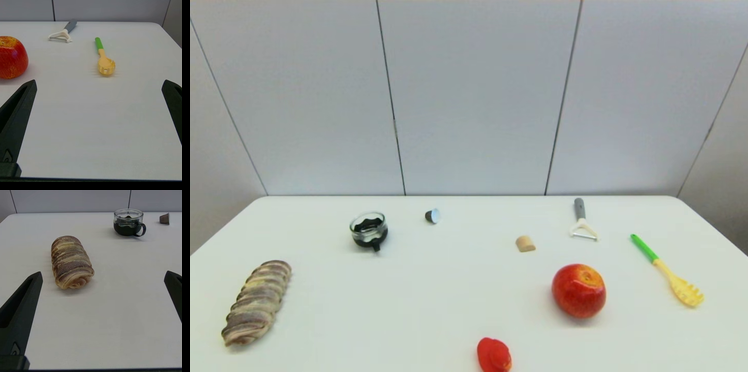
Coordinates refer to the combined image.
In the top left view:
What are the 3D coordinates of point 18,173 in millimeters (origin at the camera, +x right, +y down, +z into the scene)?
(-30, 34, 66)

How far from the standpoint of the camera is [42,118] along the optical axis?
0.901 ft

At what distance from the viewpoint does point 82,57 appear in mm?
420

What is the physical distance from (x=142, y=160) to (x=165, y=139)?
5.3 cm

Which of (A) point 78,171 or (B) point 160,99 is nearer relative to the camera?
(A) point 78,171

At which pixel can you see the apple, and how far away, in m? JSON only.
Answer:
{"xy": [5, 57], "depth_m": 0.305}

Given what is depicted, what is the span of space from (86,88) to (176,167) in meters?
0.198

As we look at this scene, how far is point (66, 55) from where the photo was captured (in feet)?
1.395

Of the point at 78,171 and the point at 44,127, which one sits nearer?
the point at 78,171

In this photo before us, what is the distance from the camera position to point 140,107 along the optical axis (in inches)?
11.68

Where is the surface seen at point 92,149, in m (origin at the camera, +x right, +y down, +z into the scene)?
(0.001, 0.085, 0.237)

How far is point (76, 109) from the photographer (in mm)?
290

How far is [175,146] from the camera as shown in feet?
0.796

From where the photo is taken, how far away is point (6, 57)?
30.6cm

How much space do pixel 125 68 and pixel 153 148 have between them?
7.95 inches

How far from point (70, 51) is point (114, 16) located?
0.875 feet

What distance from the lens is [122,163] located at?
22.2cm

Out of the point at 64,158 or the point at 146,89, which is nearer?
the point at 64,158
